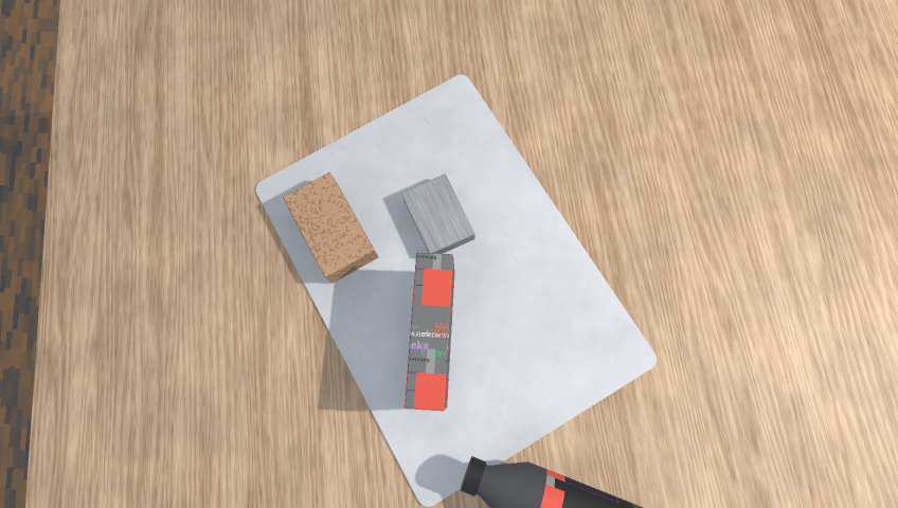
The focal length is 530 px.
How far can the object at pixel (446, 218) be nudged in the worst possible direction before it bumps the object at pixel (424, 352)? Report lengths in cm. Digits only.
1.3

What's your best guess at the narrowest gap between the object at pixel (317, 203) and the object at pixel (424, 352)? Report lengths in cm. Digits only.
4.8

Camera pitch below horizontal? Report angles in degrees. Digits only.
76

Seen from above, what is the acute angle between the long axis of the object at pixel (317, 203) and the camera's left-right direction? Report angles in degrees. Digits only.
60

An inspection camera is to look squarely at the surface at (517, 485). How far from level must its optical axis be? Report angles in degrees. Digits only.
56

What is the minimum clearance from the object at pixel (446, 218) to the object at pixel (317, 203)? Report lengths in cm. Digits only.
4.7

